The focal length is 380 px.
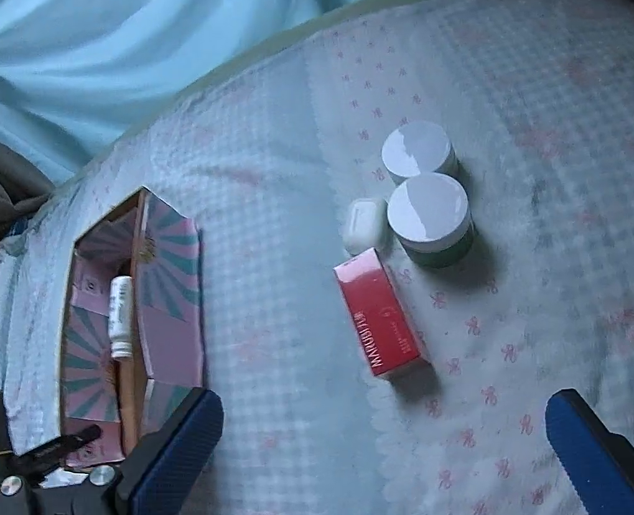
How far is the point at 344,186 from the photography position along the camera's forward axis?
407 mm

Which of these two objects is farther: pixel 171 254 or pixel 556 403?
pixel 171 254

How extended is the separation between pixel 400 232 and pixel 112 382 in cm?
42.0

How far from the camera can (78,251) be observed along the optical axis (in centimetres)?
47.5

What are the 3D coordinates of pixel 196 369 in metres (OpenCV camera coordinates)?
(-0.136, 0.119, 0.394)

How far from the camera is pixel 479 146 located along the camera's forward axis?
35.1 centimetres

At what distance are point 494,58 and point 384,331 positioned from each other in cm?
35.8

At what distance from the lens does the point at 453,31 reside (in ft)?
1.42

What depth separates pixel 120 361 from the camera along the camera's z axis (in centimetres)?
47.2

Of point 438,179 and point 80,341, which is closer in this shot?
point 438,179

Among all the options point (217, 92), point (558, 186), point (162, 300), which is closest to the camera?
point (558, 186)

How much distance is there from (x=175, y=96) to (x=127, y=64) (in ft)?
1.03

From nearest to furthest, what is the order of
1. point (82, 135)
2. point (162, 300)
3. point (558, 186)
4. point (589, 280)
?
point (589, 280) → point (558, 186) → point (162, 300) → point (82, 135)

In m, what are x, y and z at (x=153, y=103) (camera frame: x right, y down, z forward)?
(-0.474, -0.434, 0.952)

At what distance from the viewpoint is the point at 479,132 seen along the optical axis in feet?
1.17

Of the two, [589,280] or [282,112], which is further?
[282,112]

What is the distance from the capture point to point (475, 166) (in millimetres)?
346

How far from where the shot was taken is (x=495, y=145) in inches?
13.49

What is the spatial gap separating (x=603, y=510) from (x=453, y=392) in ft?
0.76

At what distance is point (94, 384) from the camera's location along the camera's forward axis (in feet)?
1.37

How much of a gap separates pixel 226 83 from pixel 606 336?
0.66 m

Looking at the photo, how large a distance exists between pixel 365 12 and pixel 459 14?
162 millimetres

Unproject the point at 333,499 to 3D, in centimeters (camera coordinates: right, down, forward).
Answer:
(0.7, 20.9, 28.5)
